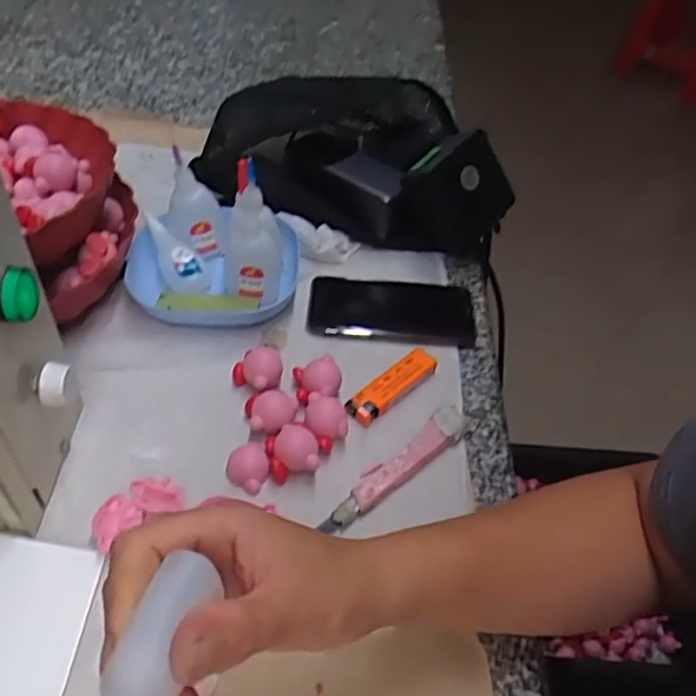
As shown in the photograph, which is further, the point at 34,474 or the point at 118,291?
the point at 118,291

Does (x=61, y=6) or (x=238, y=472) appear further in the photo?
(x=61, y=6)

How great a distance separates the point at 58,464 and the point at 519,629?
0.301 meters

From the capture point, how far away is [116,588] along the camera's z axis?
22.7 cm

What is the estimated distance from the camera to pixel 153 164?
0.697 metres

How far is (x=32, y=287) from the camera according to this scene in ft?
1.122

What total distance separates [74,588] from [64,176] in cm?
30.3

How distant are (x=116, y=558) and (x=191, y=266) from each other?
0.355m

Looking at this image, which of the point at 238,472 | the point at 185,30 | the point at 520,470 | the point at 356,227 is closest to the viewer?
the point at 238,472

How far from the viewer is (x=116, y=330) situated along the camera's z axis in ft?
1.690

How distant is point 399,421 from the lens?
0.470 meters

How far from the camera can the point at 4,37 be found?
92.2cm

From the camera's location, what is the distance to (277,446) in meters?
0.435

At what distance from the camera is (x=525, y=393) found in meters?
1.298

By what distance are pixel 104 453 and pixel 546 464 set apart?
3.069 ft

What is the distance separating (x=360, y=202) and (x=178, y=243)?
0.535 ft

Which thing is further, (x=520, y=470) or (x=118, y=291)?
(x=520, y=470)

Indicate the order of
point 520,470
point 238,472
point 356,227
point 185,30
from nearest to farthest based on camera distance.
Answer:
point 238,472 < point 356,227 < point 185,30 < point 520,470

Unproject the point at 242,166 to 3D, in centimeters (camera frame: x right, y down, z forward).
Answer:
(-8.5, -14.5, 53.8)

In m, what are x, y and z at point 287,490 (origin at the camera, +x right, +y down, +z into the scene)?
(-0.040, 0.094, 0.432)

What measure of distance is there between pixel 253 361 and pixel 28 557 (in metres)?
0.192

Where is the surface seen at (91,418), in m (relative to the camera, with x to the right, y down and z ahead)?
(-0.181, 0.050, 0.465)

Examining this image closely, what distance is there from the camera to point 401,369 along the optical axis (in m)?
0.498
